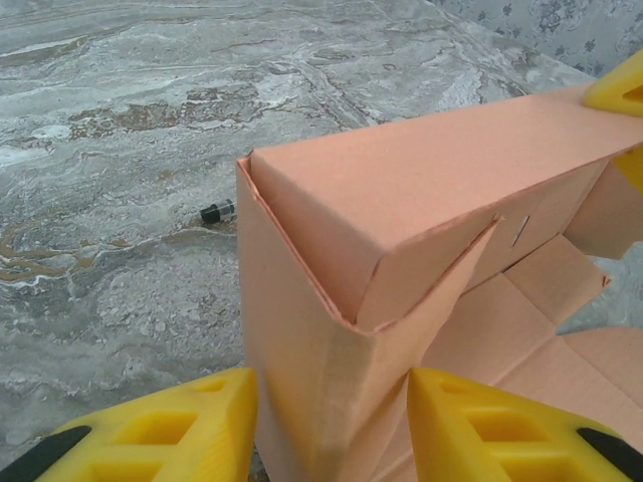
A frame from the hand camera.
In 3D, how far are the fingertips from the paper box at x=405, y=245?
About 5.4 centimeters

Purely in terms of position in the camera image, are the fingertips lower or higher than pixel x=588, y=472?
Higher

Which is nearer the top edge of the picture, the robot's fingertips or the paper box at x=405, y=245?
The paper box at x=405, y=245

